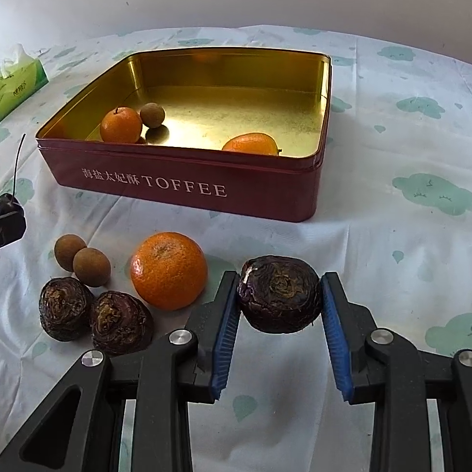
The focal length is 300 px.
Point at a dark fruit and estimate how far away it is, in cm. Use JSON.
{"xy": [280, 291], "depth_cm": 10.6}
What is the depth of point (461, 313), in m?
0.147
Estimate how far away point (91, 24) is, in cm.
65.8
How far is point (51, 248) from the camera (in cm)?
17.3
